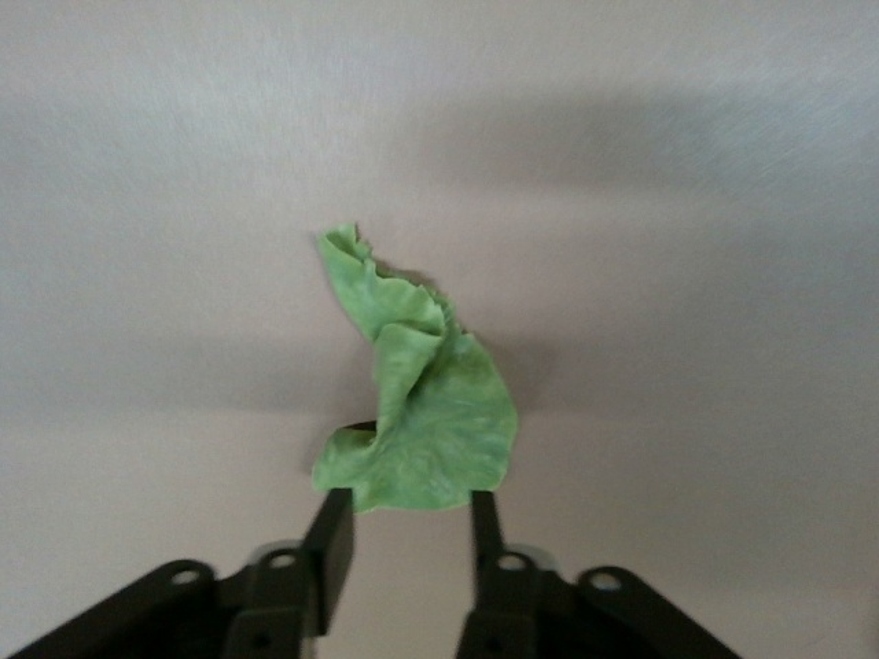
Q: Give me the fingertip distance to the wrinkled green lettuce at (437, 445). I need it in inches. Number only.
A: 3.4
